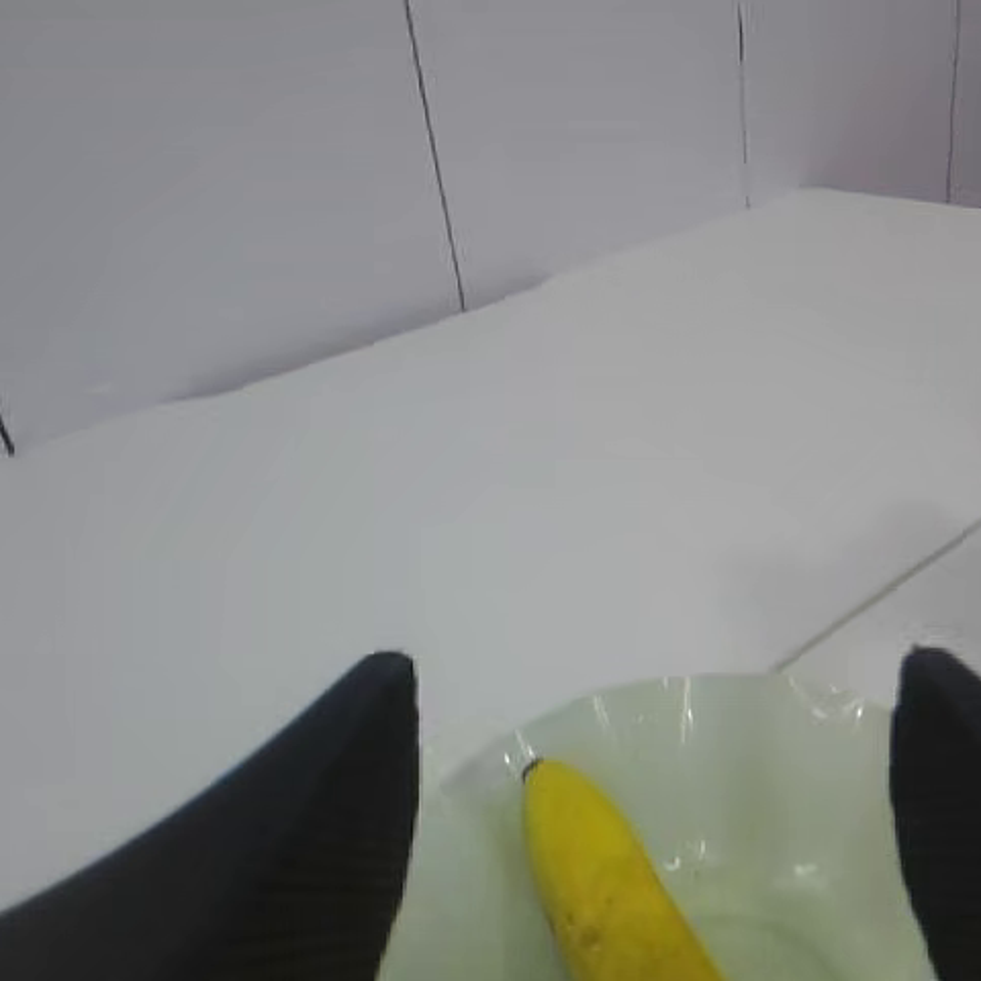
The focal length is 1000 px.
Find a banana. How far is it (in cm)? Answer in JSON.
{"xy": [605, 890], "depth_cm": 31.1}
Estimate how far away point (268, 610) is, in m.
0.549
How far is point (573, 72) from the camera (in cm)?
99.7
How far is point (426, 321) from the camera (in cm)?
98.3
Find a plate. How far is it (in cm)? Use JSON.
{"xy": [800, 759], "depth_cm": 36.5}
